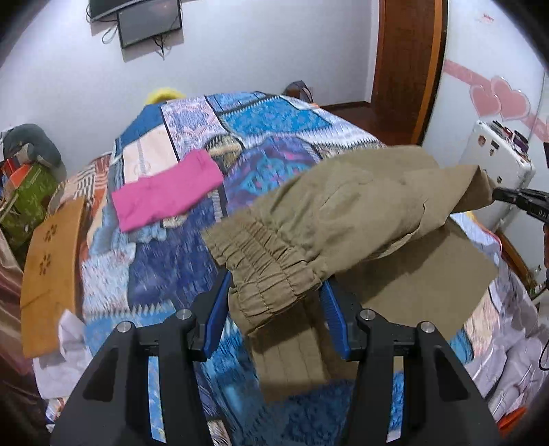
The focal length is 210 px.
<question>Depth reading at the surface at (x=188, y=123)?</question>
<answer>That's 55.7 cm.</answer>
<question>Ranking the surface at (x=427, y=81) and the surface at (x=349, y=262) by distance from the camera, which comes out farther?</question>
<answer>The surface at (x=427, y=81), I'd say.</answer>
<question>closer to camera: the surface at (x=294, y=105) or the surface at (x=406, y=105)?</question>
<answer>The surface at (x=294, y=105) is in front.</answer>
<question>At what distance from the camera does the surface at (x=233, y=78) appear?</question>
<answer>Approximately 127.5 cm.</answer>
